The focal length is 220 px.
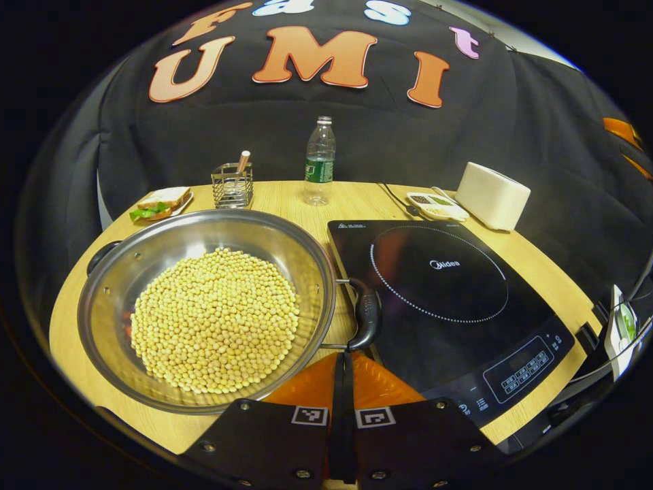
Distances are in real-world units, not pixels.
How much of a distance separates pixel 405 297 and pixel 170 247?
310 mm

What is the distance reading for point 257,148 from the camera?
62.8 centimetres

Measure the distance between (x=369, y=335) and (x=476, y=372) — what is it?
0.108m

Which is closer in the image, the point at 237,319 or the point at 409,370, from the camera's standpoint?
the point at 409,370

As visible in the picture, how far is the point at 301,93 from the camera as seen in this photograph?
519 millimetres

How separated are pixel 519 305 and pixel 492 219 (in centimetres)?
34.7

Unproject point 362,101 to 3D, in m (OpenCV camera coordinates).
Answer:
(0.104, -0.519, 0.544)

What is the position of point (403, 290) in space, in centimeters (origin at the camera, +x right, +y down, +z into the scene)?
(7.7, 5.2, 20.6)

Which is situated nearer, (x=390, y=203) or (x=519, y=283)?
(x=519, y=283)

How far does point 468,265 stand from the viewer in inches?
9.66

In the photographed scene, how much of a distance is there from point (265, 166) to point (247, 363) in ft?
2.222

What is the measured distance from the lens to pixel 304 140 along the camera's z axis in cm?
62.9

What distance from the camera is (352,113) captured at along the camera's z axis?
57.4cm

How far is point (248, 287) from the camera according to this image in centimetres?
24.0

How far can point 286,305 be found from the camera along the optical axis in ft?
0.723

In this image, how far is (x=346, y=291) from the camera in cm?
25.5

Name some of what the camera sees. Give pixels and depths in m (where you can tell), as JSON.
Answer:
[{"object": "shiny silver steel pot", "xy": [110, 299]}, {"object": "green label", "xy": [317, 167], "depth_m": 0.432}, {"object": "cream-white toaster", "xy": [492, 196], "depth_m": 0.417}, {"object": "glossy black induction cooktop", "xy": [450, 299], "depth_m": 0.193}]

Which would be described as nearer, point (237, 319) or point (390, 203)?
point (237, 319)
